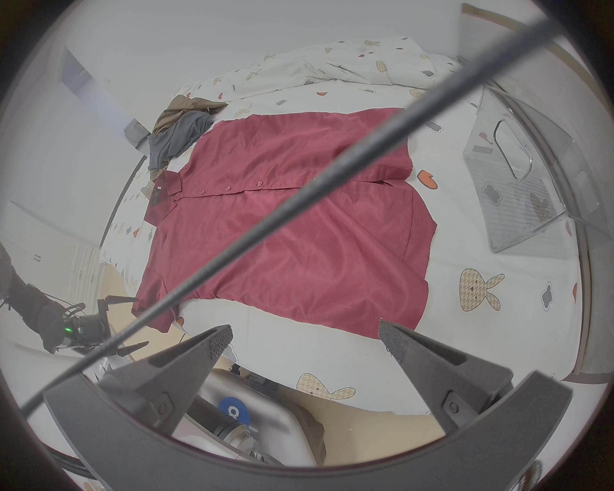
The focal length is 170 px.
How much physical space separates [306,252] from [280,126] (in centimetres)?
32.9

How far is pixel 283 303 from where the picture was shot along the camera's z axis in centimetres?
21.4

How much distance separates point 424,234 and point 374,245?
0.077 metres

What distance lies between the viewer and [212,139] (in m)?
0.373

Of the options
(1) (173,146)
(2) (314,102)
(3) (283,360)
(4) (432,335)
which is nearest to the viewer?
(4) (432,335)

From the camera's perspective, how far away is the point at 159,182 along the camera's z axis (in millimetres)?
383

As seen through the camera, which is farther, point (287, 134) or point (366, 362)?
point (287, 134)

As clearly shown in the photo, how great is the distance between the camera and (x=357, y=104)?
1.109ft

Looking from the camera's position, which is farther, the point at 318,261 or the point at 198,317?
the point at 198,317

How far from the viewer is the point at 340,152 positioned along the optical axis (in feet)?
0.837

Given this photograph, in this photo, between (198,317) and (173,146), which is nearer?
(198,317)

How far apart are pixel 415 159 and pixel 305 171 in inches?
8.06

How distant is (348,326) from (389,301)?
5.8cm

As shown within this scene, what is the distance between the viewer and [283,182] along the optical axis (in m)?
0.291

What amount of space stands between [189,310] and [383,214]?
38.8 centimetres

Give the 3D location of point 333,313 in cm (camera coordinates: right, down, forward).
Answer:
(3.1, 7.9, 18.7)

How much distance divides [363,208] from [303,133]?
0.201 meters

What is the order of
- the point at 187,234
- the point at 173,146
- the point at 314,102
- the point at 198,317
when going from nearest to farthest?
1. the point at 198,317
2. the point at 187,234
3. the point at 314,102
4. the point at 173,146

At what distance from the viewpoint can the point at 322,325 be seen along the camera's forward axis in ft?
0.656

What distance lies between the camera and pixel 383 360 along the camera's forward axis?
17.2 centimetres

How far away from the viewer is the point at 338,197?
0.246 meters

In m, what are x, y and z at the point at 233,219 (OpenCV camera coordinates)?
(-0.135, -0.049, 0.291)

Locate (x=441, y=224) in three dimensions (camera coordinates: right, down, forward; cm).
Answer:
(19.9, -3.2, 20.2)
